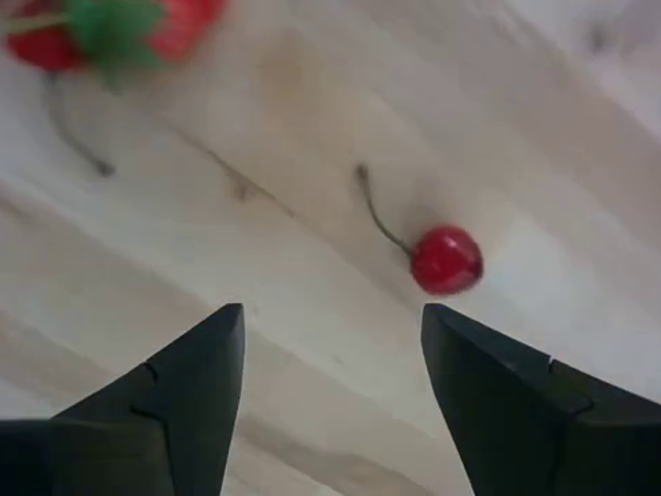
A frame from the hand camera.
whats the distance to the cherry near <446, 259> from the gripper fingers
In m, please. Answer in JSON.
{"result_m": 0.049}
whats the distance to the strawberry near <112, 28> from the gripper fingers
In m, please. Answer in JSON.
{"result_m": 0.091}
